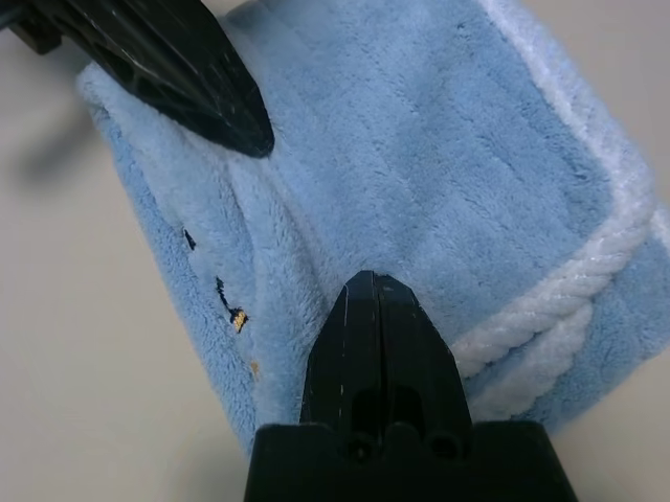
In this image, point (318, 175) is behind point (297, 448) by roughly 7 cm.
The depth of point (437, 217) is 12 cm.
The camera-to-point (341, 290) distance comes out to 12 cm.
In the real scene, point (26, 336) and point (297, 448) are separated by 10 cm, point to point.
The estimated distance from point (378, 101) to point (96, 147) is 10 cm.
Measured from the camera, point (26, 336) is 12 cm away.
